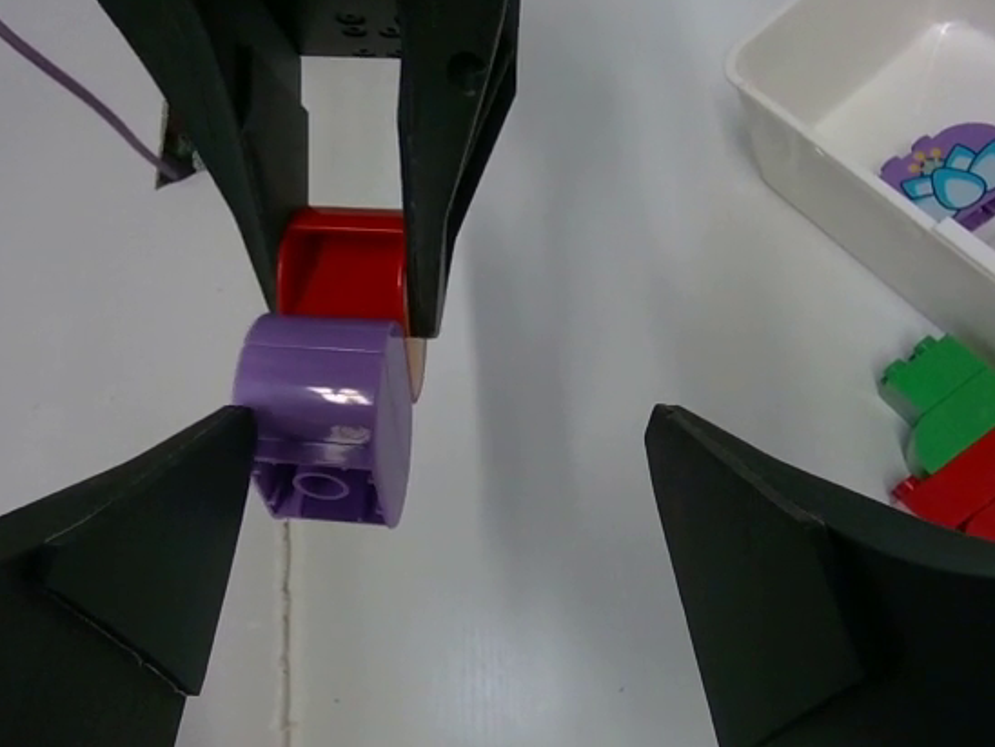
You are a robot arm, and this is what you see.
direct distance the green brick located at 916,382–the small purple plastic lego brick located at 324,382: 26.6 centimeters.
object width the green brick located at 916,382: 2.2 centimeters.
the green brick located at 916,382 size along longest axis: 3.8 centimeters.
